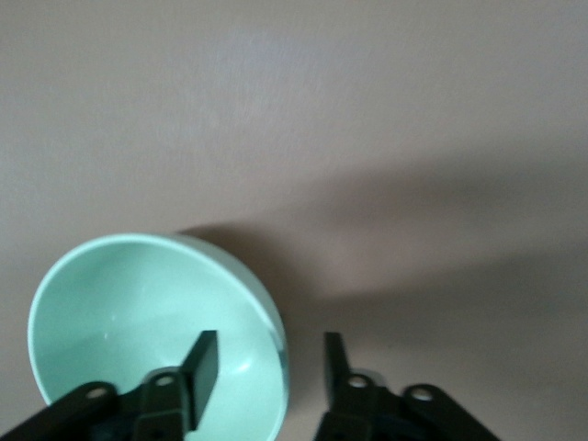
Which one is deeper in the image, the surface at column 488, row 28 or the surface at column 163, row 324?
Options: the surface at column 163, row 324 | the surface at column 488, row 28
the surface at column 163, row 324

Need depth of the surface at column 254, row 210 from the camera.
Options: 0.201 m | 0.304 m | 0.695 m | 0.460 m
0.201 m

Tell me the distance from the camera to the surface at column 78, row 414.
Options: 0.227 m | 0.099 m | 0.149 m
0.099 m

How far into the scene is the surface at column 477, row 184, counting from the camera?
Options: 0.178 m | 0.293 m
0.178 m

Ranking the surface at column 188, row 180 and the surface at column 277, row 344 by distance from the camera, which comes out farther?
Options: the surface at column 277, row 344 | the surface at column 188, row 180
the surface at column 188, row 180

The surface at column 188, row 180 and the surface at column 488, row 28: distance?
Options: 0.358 m | 0.081 m | 0.170 m
0.170 m

